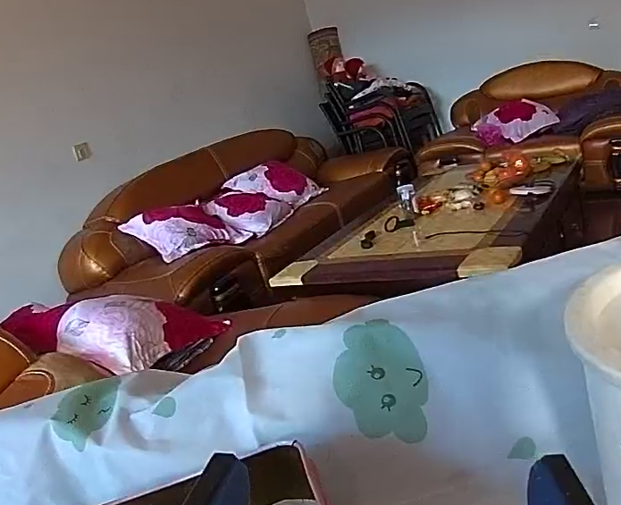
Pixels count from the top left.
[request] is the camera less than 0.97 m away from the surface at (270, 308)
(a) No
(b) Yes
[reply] a
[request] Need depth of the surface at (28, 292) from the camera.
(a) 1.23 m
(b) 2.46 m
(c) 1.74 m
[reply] b
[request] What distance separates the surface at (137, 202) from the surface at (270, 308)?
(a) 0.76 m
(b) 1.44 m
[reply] b
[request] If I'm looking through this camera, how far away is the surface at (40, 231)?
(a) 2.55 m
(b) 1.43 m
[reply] a
